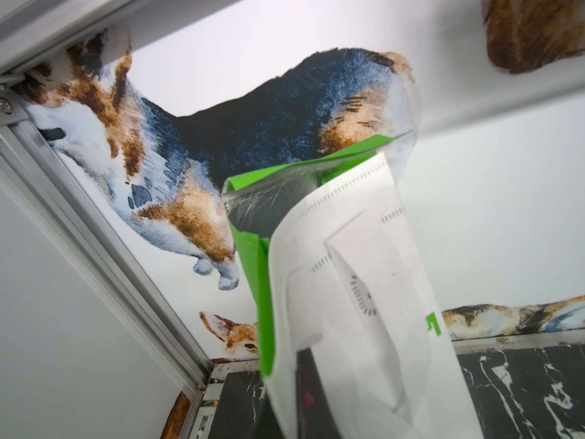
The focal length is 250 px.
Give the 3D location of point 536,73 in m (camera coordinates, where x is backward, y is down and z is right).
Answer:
(-0.172, -0.099, 0.176)

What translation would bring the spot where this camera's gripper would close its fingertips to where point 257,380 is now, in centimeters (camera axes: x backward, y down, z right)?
(-24.7, 16.0, -5.0)

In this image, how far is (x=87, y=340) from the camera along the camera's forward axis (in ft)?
0.936

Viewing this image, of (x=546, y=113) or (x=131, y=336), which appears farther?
(x=131, y=336)

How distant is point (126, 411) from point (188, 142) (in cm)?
31.6

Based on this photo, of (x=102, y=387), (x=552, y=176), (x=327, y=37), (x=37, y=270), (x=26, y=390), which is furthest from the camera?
(x=102, y=387)

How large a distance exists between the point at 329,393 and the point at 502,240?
0.817 ft

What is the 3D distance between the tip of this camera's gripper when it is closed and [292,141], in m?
0.167

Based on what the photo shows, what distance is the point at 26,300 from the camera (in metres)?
0.244

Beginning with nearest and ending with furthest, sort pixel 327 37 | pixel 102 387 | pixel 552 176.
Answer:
pixel 327 37 < pixel 552 176 < pixel 102 387

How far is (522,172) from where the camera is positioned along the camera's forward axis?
20.6cm

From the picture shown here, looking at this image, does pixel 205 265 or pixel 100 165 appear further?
pixel 205 265

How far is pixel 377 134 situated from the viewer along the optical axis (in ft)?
0.676

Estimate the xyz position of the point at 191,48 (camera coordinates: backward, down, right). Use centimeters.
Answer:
(-19.2, -12.7, -7.9)

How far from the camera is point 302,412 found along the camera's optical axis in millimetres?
62

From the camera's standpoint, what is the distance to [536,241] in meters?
0.236

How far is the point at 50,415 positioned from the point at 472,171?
449mm

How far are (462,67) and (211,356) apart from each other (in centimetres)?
45.9

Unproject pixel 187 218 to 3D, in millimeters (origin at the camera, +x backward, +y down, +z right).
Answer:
(-274, -1, -116)

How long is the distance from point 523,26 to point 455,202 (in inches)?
4.95

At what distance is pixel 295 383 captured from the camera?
0.236 feet

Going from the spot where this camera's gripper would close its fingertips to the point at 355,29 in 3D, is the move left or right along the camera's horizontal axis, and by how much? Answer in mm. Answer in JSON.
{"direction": "right", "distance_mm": 44}

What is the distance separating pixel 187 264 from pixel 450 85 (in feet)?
1.040

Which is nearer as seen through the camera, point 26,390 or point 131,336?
point 26,390

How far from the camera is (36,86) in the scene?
22.3 cm

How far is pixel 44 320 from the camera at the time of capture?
253mm

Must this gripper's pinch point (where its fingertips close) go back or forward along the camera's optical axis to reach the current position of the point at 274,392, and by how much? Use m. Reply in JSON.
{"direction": "back", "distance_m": 0.031}
